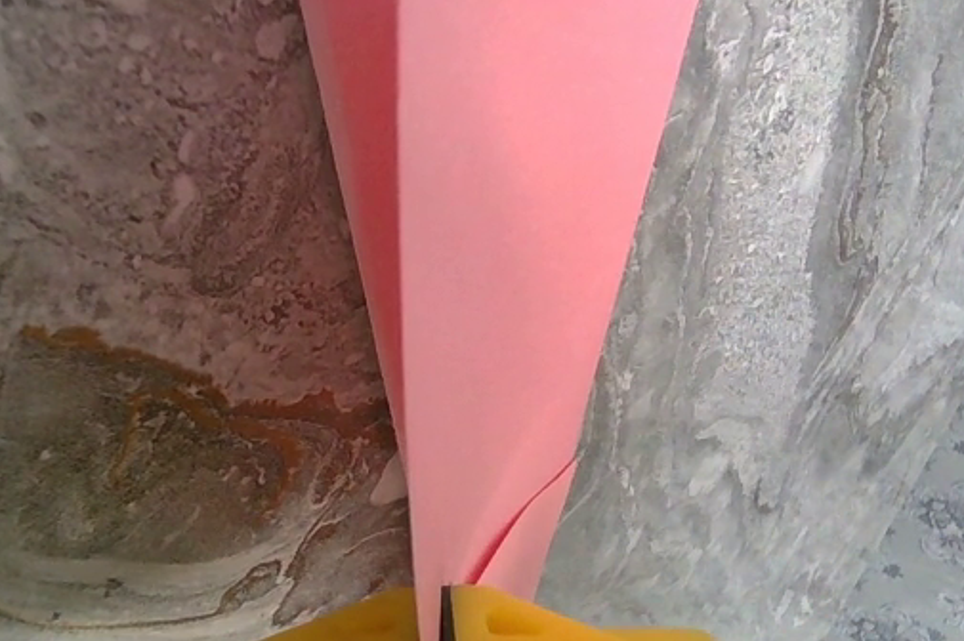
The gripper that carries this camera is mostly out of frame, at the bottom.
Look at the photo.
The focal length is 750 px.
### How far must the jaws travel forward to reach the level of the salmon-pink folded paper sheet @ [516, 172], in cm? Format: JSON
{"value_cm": 4.0}

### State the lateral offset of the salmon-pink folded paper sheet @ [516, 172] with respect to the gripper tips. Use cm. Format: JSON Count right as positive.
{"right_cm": 1.1}

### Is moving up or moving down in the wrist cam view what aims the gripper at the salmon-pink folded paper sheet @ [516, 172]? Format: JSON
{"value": "up"}

